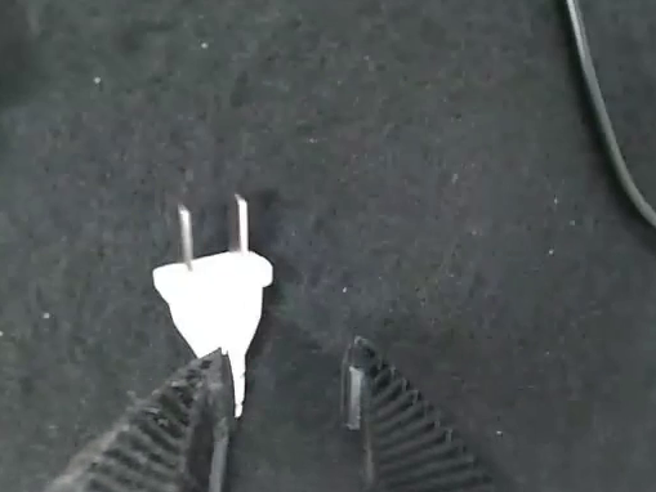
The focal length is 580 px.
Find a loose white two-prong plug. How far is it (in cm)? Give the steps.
Location: (213, 296)
Opposite edges: (174, 325), (263, 289)
Apparent size = sqrt((263 - 174)**2 + (325 - 289)**2) = 96 px
Actual size ~ 2.2 cm
Distance = focal length * actual size / apparent size = 580 * 2.2 / 96 = 13.3 cm
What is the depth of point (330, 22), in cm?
12.7
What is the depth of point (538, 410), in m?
0.15
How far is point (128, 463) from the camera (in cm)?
9.3
